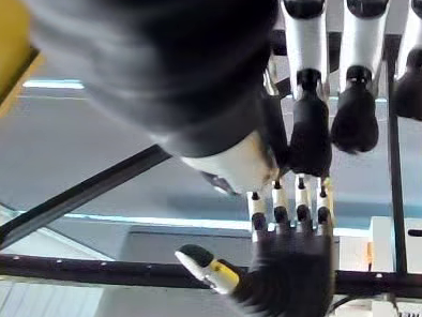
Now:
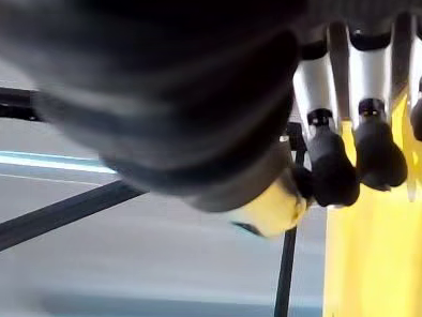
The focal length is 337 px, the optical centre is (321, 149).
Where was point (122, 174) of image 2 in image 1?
on the gripper
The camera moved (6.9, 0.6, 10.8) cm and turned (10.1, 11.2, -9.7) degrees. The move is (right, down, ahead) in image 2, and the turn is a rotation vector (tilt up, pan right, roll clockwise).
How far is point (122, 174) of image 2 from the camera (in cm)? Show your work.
Match in image 1: it moves with the camera, so can't triangulate
Depth by eye ≈ 7.9 cm
